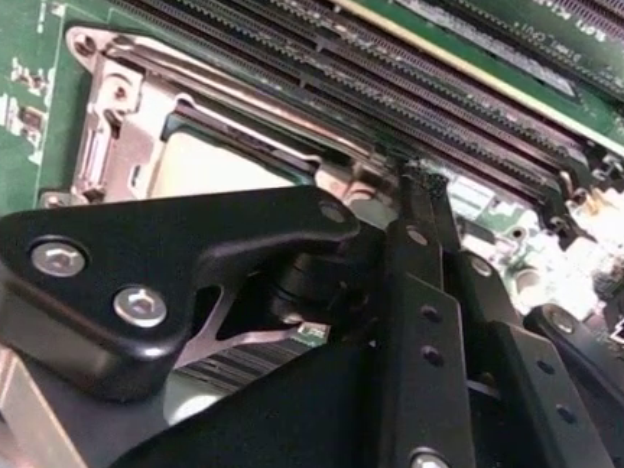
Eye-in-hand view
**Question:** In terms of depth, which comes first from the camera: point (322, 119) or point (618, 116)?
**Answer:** point (618, 116)

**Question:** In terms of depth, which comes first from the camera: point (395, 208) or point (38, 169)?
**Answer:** point (395, 208)

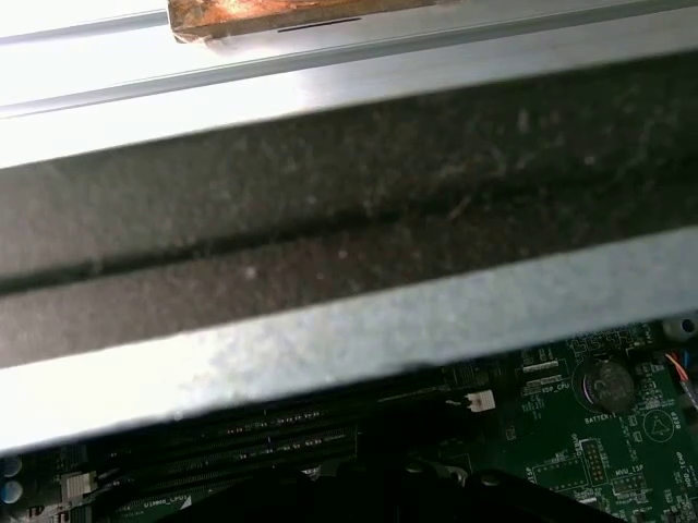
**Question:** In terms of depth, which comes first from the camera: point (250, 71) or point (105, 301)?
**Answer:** point (105, 301)

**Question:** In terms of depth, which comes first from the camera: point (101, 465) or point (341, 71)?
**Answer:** point (101, 465)

